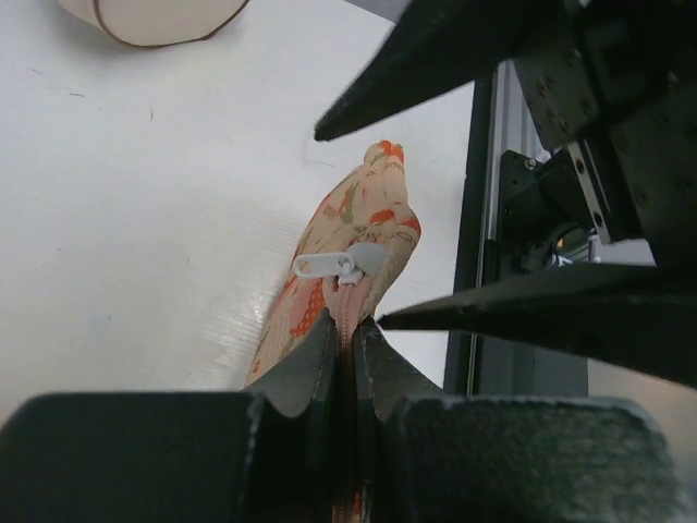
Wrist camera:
**Question:** Which is closer to the camera if you compare pixel (111, 181) and pixel (179, 61)?
**Answer:** Pixel (111, 181).

**Question:** Check if pixel (661, 85) is closer to camera than pixel (633, 219).
**Answer:** Yes.

**Question:** Along the viewing direction, how far away is pixel (616, 133)? (in centimetres) A rough figure will do. Spell it out.
**Answer:** Twelve centimetres.

**Question:** What's nearer the camera in this picture, pixel (677, 436) or pixel (383, 288)?
**Answer:** Pixel (383, 288).

